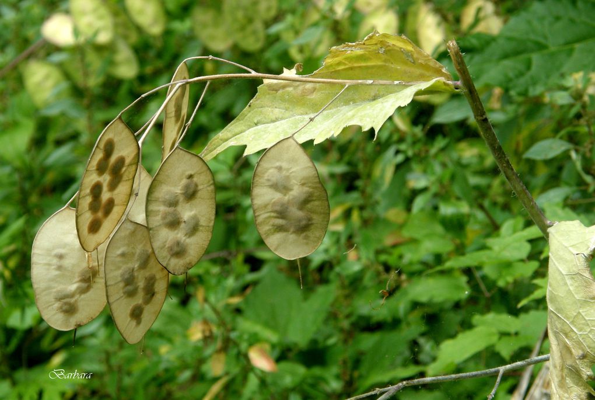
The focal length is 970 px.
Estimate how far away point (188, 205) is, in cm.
32.0
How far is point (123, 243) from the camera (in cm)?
31.4
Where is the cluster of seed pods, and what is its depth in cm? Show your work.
Pixel: (159, 225)
Edges: (31, 275), (314, 166)
Apparent size = sqrt((314 - 31)**2 + (275 - 166)**2) = 303 px
Actual size ~ 10.0 cm
Distance from the camera = focal length * actual size / apparent size = 970 * 10.0 / 303 = 32.0 cm
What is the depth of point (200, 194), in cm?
32.3
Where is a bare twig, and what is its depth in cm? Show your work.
Pixel: (275, 77)
Edges: (116, 117), (456, 82)
Apparent size = sqrt((456 - 116)**2 + (117 - 82)**2) = 342 px
Actual size ~ 11.6 cm
Distance from the camera = focal length * actual size / apparent size = 970 * 11.6 / 342 = 32.9 cm
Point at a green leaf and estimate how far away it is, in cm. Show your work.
Pixel: (342, 111)
Edges: (201, 154), (433, 59)
Apparent size = sqrt((433 - 201)**2 + (154 - 59)**2) = 251 px
Actual size ~ 8.7 cm
Distance from the camera = focal length * actual size / apparent size = 970 * 8.7 / 251 = 33.6 cm
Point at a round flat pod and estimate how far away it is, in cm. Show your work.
Pixel: (106, 184)
Edges: (87, 250), (123, 122)
Apparent size = sqrt((123 - 87)**2 + (250 - 122)**2) = 133 px
Actual size ~ 4.4 cm
Distance from the camera = focal length * actual size / apparent size = 970 * 4.4 / 133 = 32.1 cm
